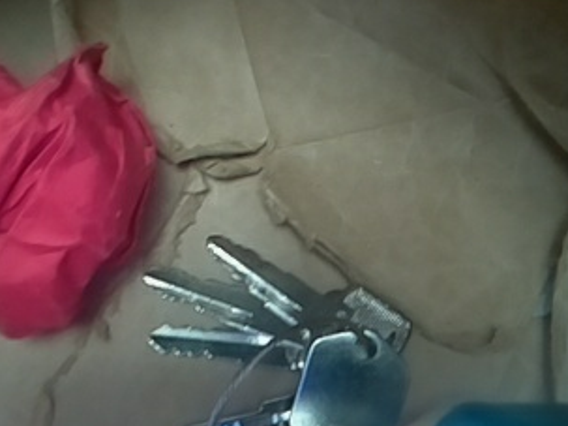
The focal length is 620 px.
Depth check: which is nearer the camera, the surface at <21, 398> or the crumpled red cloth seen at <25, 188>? The crumpled red cloth seen at <25, 188>.
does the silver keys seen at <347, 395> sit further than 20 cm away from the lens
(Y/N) N.
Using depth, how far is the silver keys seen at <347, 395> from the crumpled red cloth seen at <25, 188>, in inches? They're about 3.3 in apart.
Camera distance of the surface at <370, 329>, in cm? Estimated at 14.6 cm.
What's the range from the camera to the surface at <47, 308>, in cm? That's 10.9 cm.
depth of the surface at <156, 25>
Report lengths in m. Maybe 0.150 m.
